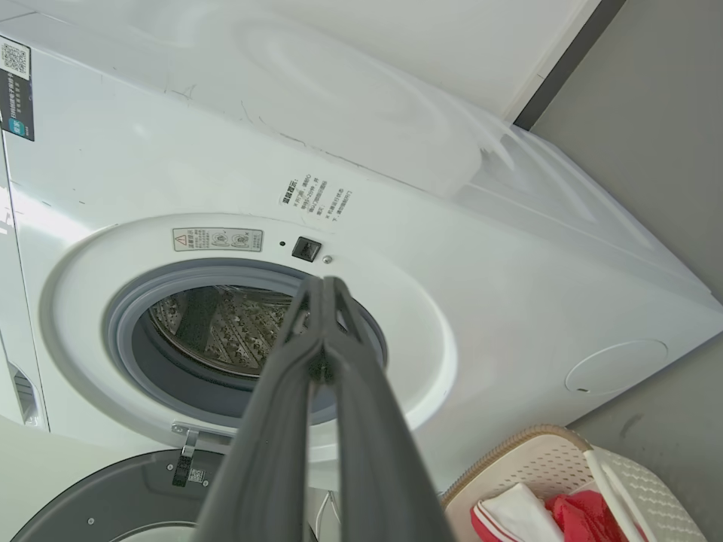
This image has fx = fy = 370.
(1) Report the depth value at the point at column 453, row 22. [inches] Round it. Write numbers in words.
Solution: twenty-nine inches
(2) i need the depth for the point at column 675, row 251
[inches] Round it. Write numbers in words.
Solution: twenty-one inches
(3) Does the point at column 510, row 26 fall at a range of less than 40 inches from the camera?
Solution: yes
(4) what depth is the point at column 609, row 336 at
[inches] Round it. Write numbers in words.
Solution: seventeen inches
(5) If you measured straight from the point at column 450, row 386 to the point at column 609, row 336 with a ruler, what would you get? [inches] Round it. Write numbers in words.
Solution: seven inches
(6) Find the depth of the point at column 437, row 84. [inches] Round it. Write numbers in words.
Solution: thirty-two inches
(7) Of the point at column 305, row 229 and the point at column 450, row 386, which one is farther from the camera?
Solution: the point at column 450, row 386
